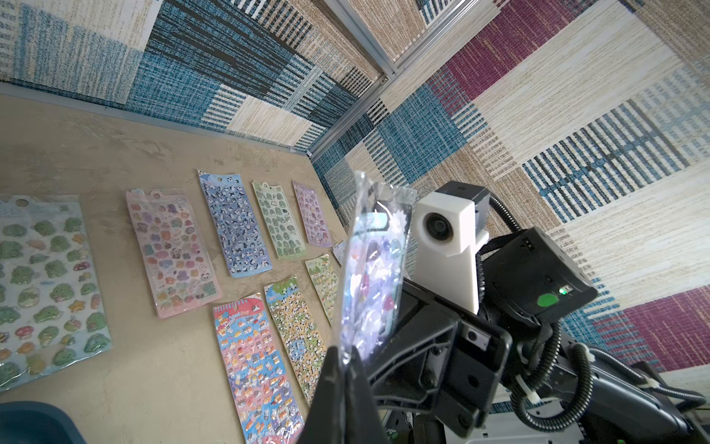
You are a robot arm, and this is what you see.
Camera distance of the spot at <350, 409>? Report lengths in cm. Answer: 6.7 centimeters
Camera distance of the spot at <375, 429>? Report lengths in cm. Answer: 6.1 centimeters
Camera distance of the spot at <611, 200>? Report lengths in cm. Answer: 54.4 centimeters
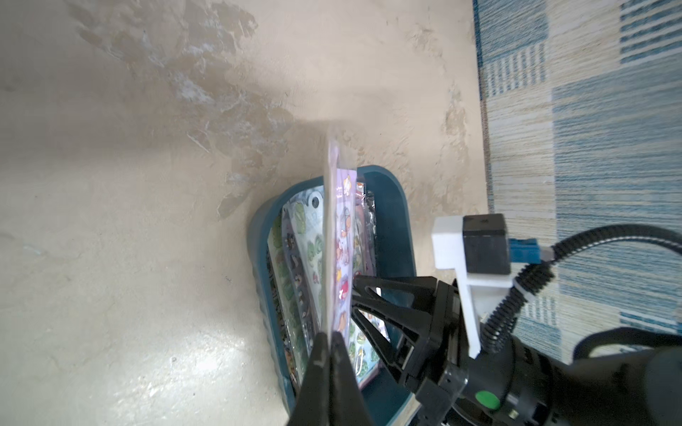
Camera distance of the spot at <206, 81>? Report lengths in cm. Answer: 19.6 centimeters
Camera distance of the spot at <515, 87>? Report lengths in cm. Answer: 49.0 centimeters
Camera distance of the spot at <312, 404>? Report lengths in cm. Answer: 6.1 centimeters
